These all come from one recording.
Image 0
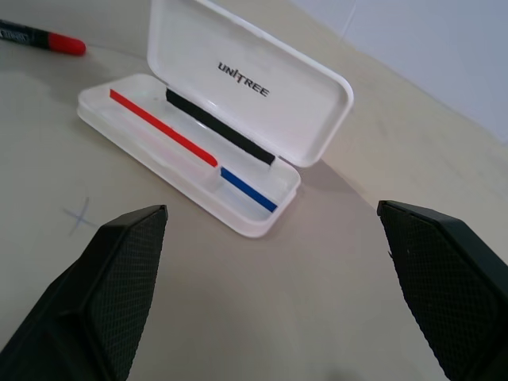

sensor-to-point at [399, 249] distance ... 4in
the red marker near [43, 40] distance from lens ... 13in
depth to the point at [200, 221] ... 9in
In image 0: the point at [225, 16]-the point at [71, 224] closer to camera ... The point at [71, 224]
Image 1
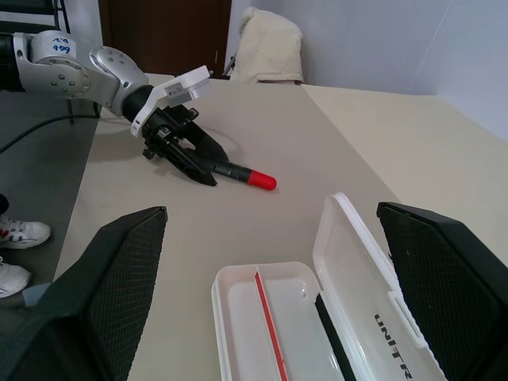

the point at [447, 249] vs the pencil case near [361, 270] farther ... The pencil case near [361, 270]
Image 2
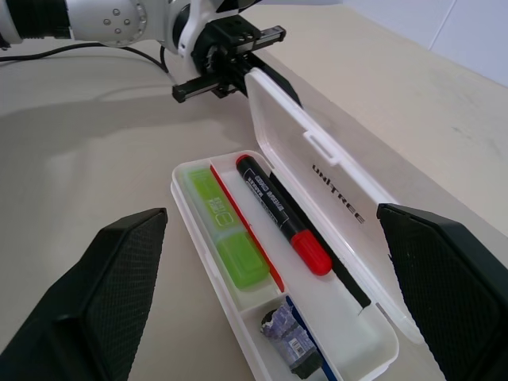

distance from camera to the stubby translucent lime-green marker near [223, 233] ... 9in
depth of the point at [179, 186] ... 10in
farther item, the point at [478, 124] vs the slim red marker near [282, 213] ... The point at [478, 124]
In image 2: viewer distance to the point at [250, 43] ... 10in
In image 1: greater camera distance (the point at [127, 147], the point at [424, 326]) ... The point at [127, 147]
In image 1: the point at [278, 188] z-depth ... 15in
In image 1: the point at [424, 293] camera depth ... 3in
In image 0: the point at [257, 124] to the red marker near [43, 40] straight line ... 10in
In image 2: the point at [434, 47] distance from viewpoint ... 24in
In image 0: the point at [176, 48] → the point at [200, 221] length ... 6in
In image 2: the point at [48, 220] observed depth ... 9in
